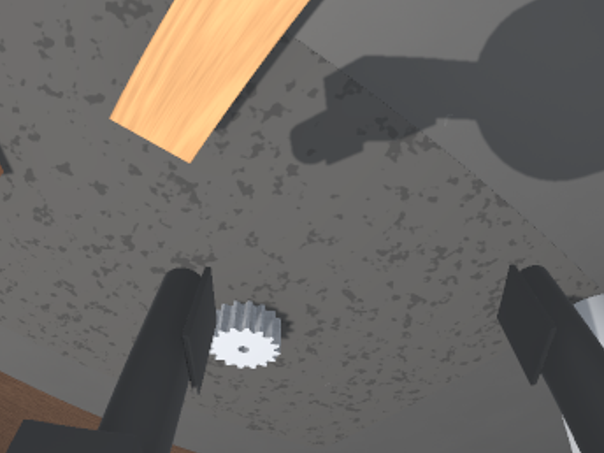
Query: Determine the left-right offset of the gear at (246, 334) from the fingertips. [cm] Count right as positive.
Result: -4.6
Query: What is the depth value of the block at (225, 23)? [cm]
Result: 13.7
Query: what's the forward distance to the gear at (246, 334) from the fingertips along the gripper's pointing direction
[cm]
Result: 8.9
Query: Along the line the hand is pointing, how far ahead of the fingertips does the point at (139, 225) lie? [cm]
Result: 9.1
